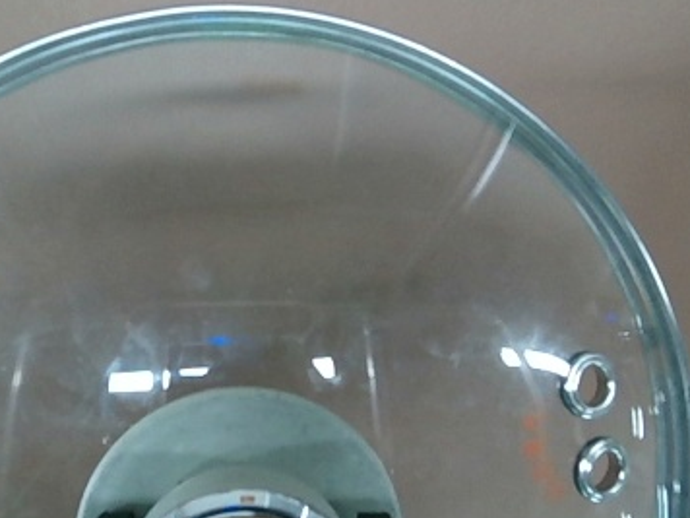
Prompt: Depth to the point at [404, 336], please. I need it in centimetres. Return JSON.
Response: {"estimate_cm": 31.5}

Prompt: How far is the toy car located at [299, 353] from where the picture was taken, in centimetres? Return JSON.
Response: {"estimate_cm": null}

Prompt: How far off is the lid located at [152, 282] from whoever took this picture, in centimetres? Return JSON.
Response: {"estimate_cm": 29.8}

